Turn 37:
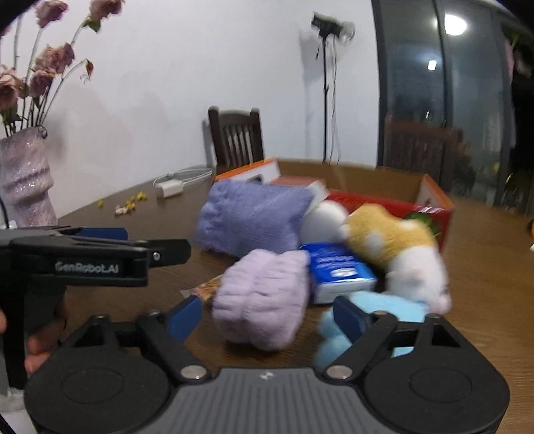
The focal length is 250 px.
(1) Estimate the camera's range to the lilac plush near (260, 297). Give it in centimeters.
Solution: approximately 16.6 cm
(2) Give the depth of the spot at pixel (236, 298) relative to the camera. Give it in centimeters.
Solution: approximately 16.9 cm
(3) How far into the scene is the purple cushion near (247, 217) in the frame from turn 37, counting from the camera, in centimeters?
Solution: approximately 25.4 cm
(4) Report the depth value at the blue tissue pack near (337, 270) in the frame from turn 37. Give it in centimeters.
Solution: approximately 21.4 cm
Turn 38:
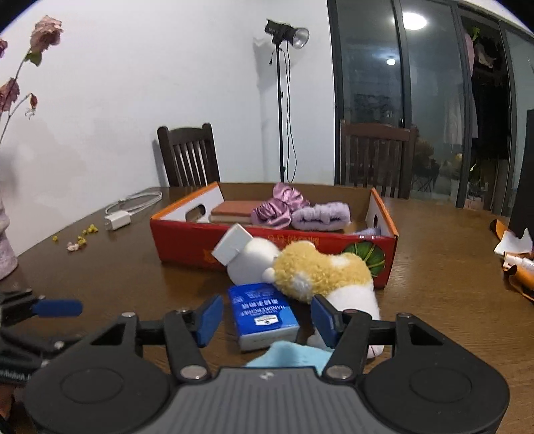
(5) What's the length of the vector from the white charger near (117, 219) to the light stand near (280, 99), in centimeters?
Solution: approximately 149.4 cm
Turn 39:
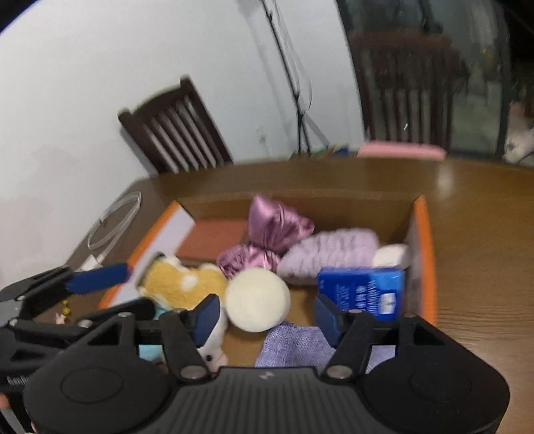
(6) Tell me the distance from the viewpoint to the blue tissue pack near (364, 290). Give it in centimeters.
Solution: approximately 18.5 cm
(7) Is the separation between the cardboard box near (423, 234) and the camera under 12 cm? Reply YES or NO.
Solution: NO
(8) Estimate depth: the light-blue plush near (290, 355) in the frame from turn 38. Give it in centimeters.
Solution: approximately 16.4 cm
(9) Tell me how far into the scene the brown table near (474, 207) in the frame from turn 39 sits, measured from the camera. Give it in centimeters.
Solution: approximately 25.0 cm
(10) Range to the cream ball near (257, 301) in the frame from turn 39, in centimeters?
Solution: approximately 20.5 cm
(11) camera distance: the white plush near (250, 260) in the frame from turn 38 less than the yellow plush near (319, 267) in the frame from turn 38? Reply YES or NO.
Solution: NO
